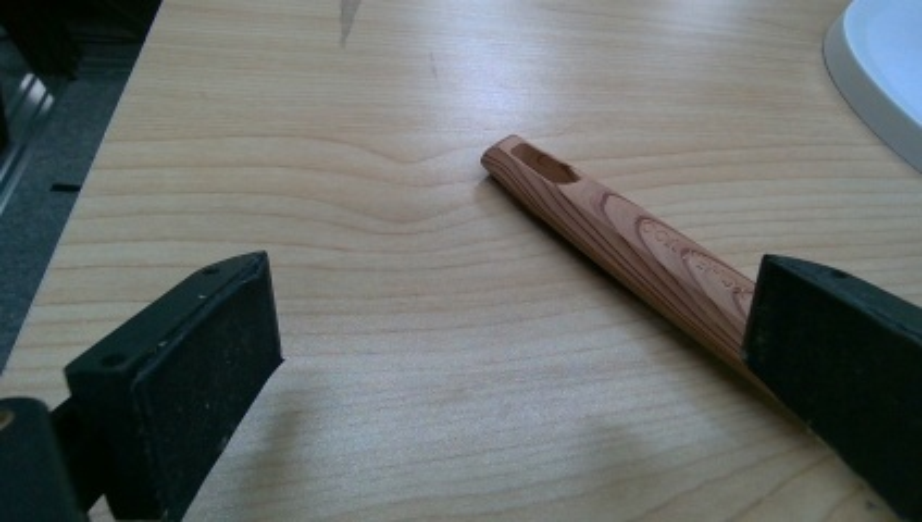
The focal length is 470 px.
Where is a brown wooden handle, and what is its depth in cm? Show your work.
Position in the image: (686, 283)
Edge pixels: (617, 276), (659, 221)
Apparent size = sqrt((659 - 617)^2 + (276 - 221)^2) = 69 px
Actual size: about 1.9 cm
Distance = focal length * actual size / apparent size = 470 * 1.9 / 69 = 12.9 cm
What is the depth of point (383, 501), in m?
0.098
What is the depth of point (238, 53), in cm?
17.6
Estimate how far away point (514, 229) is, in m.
0.144
